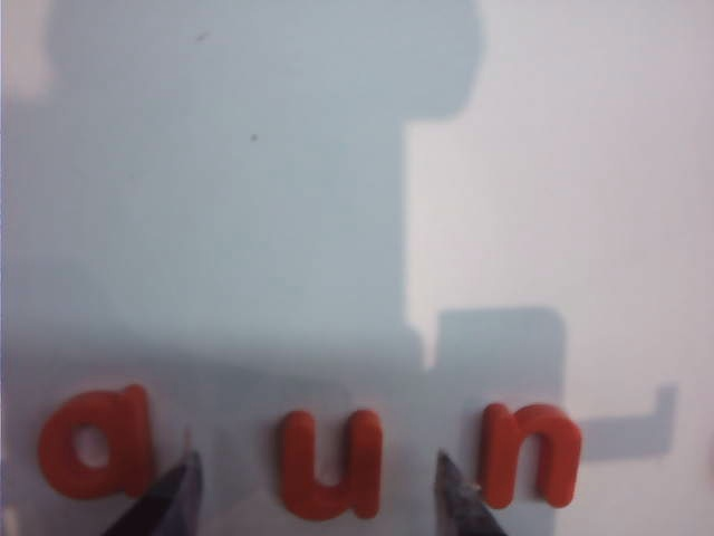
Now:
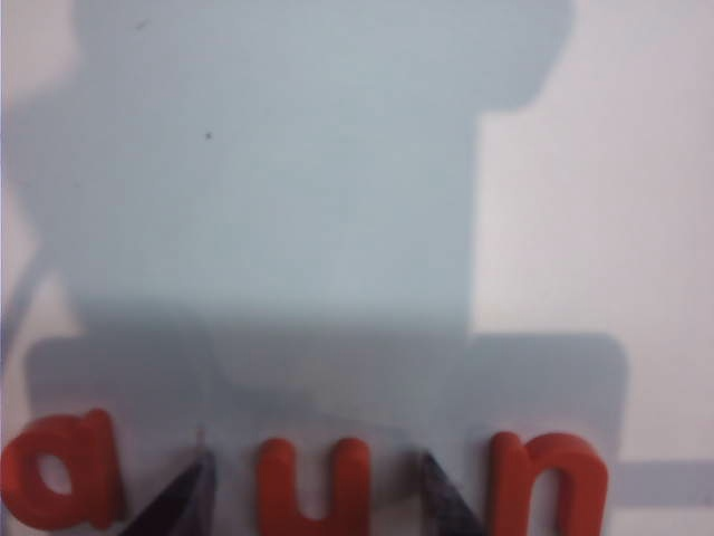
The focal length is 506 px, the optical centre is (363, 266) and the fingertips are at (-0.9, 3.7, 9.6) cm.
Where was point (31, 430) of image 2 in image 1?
[72, 404]
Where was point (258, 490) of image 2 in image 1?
[282, 459]
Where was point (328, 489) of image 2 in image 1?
[344, 458]
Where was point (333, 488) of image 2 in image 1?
[348, 457]
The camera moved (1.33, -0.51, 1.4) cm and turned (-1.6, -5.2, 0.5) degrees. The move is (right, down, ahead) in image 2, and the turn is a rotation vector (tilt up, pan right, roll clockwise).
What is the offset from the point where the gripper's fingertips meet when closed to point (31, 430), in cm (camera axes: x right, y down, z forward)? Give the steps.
In image 1: (72, 404)
Lens distortion: small
With the camera's turn undone = (72, 404) rotated by (1.6, 5.2, -0.5) degrees = (133, 385)
Shift in x = 133 − 31 = 102 px
Pixels from centre = 133 − 363 = -230 px
Depth = (focal length × move right − pixels from centre × move ahead) ÷ shift = (506 × 1.33 − (-230) × 1.4) ÷ 102 = (672.98 − (-322)) ÷ 102 = 994.98 ÷ 102 = 9.8 cm
Right of the camera = (x − centre x) × depth ÷ focal length = (31 − 363) × 9.8 ÷ 506 = -6.4 cm
Down from the camera = (y − centre y) × depth ÷ focal length = (430 − 266) × 9.8 ÷ 506 = 3.2 cm
From the fingertips = (right, down, depth) − fingertips = (-6.4, 3.2, 9.8) − (-0.9, 3.7, 9.6) = (-5.5, -0.5, 0.2) cm
Is that point where the fingertips would close? no
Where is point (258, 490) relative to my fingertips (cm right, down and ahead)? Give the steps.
In image 1: (282, 459)
Lens distortion: small
With the camera's turn undone = (282, 459) rotated by (1.6, 5.2, -0.5) degrees = (331, 442)
Shift in x = 331 − 258 = 73 px
Pixels from centre = 331 − 363 = -32 px
Depth = (focal length × move right − pixels from centre × move ahead) ÷ shift = (506 × 1.33 − (-32) × 1.4) ÷ 73 = (672.98 − (-44.8)) ÷ 73 = 717.78 ÷ 73 = 9.8 cm
Right of the camera = (x − centre x) × depth ÷ focal length = (258 − 363) × 9.8 ÷ 506 = -2.0 cm
Down from the camera = (y − centre y) × depth ÷ focal length = (490 − 266) × 9.8 ÷ 506 = 4.3 cm
From the fingertips = (right, down, depth) − fingertips = (-2.0, 4.3, 9.8) − (-0.9, 3.7, 9.6) = (-1.1, 0.6, 0.2) cm
Is that point where the fingertips would close? yes
